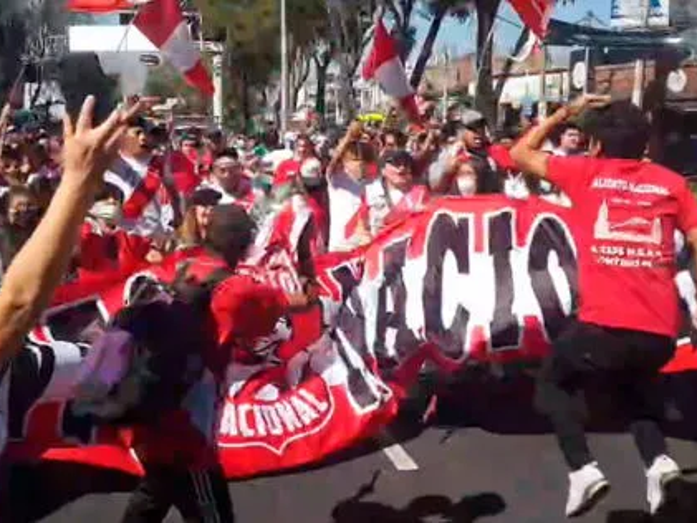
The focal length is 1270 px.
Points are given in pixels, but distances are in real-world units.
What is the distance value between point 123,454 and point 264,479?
2.31 feet

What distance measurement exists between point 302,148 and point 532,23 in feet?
9.23

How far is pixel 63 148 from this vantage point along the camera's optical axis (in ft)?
7.68

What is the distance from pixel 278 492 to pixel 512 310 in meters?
1.80

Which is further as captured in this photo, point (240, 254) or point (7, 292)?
point (240, 254)

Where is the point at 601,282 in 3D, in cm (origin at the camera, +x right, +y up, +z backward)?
(102, -8, -514)

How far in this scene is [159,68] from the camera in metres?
12.1

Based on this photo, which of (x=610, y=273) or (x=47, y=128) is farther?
(x=47, y=128)

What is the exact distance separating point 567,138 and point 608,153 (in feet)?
13.0

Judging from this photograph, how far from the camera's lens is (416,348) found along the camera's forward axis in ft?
23.0

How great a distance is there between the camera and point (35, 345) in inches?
195

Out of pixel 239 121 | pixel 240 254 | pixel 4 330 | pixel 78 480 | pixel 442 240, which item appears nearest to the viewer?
pixel 4 330

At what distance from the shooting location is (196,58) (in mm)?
12439

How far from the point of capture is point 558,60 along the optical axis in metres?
55.1

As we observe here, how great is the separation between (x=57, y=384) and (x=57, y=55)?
3.12 meters

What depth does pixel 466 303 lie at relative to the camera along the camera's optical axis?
712 centimetres

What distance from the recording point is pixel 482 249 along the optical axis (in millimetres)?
7298

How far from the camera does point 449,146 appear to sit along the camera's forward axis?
10.8 metres

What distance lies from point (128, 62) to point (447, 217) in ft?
6.90

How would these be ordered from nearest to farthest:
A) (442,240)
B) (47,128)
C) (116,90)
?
(116,90)
(442,240)
(47,128)

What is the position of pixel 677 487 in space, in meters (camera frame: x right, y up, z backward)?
(1.57, -1.08, -6.12)

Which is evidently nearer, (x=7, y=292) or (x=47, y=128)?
(x=7, y=292)

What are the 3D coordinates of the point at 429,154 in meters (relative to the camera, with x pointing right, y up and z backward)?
(0.72, 0.95, -11.31)
